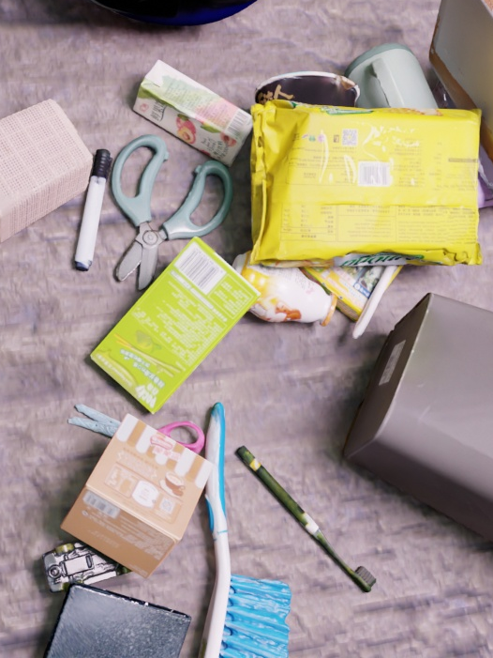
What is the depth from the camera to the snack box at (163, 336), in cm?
82.8
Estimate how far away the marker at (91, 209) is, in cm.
87.9
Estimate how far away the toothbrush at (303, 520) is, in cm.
83.9
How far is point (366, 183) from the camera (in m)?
0.788
